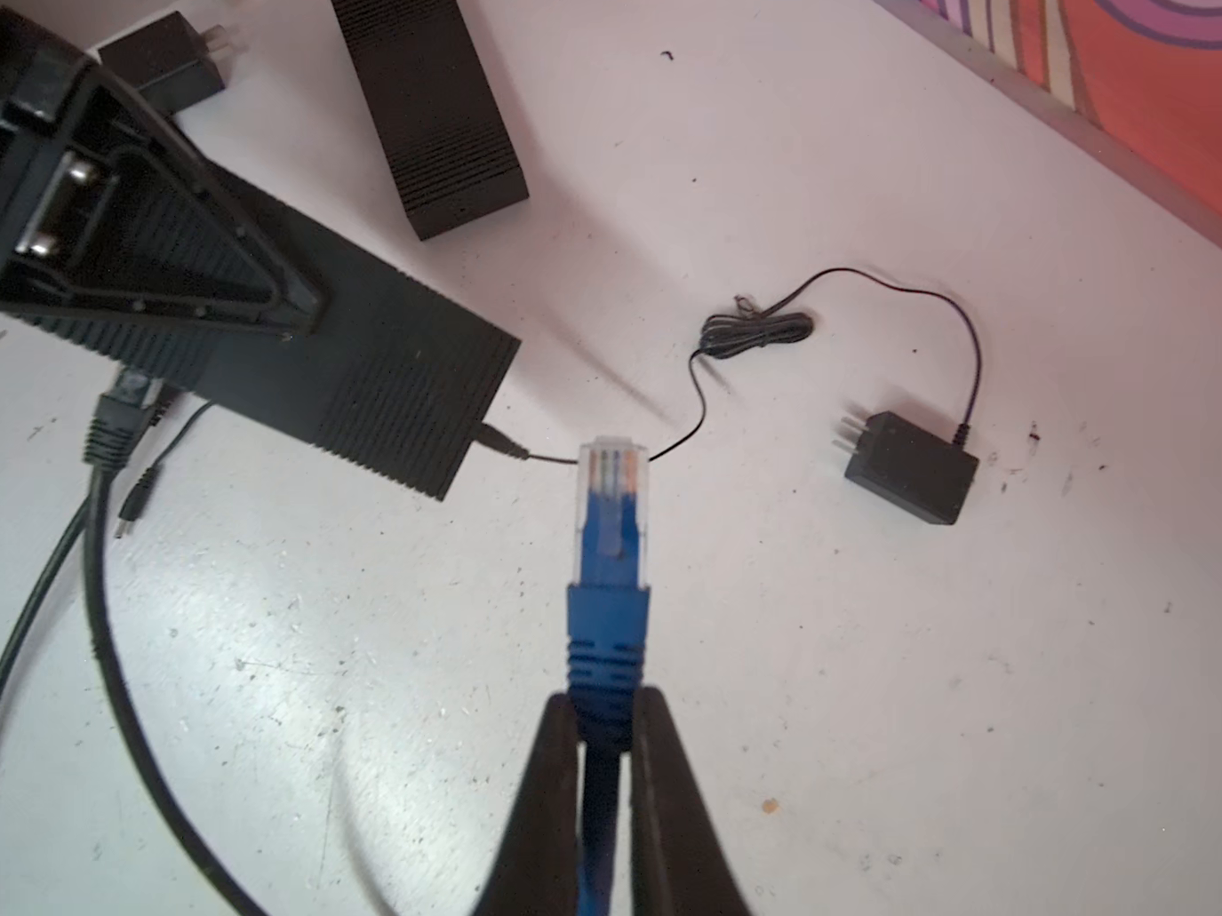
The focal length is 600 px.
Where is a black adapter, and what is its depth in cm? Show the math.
Position in the image: (912, 467)
Endpoints: (895, 504), (928, 432)
Apparent size = √((928 − 895)² + (504 − 432)²) = 79 px
Real size ≈ 3.7 cm
Depth = focal length × real size ÷ apparent size = 600 × 3.7 ÷ 79 = 28.1 cm
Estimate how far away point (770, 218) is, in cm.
34.2
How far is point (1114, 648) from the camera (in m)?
0.30
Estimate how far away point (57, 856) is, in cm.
29.0
